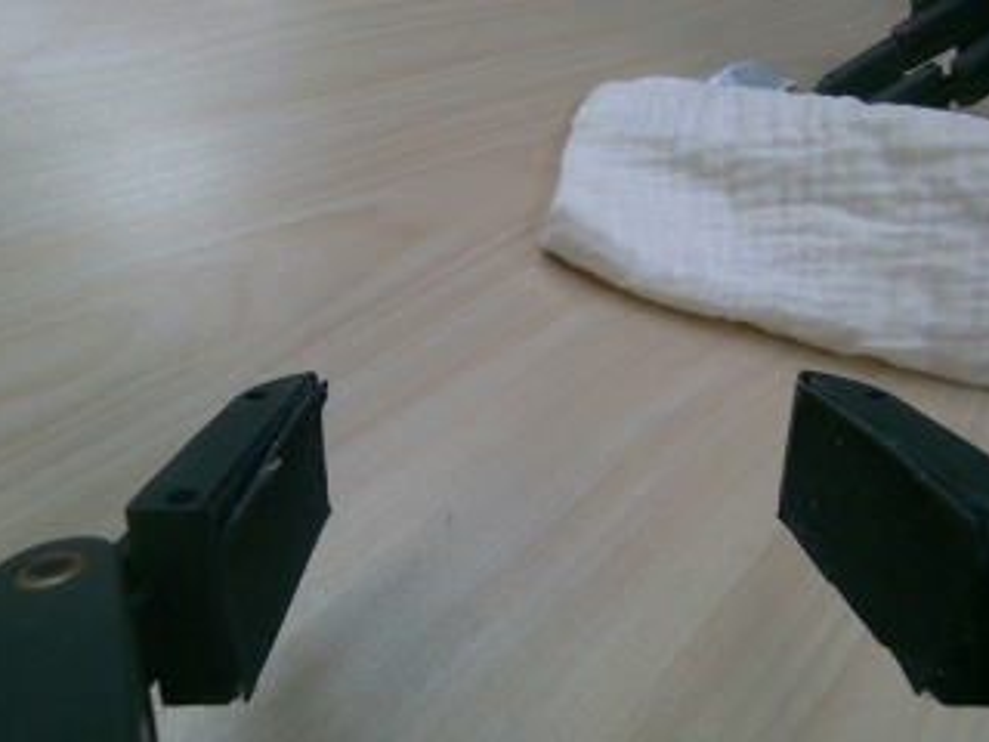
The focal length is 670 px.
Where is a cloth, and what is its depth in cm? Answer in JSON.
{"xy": [826, 217], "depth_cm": 22.5}
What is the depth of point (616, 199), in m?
0.232
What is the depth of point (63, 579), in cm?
6.2
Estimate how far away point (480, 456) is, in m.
0.166
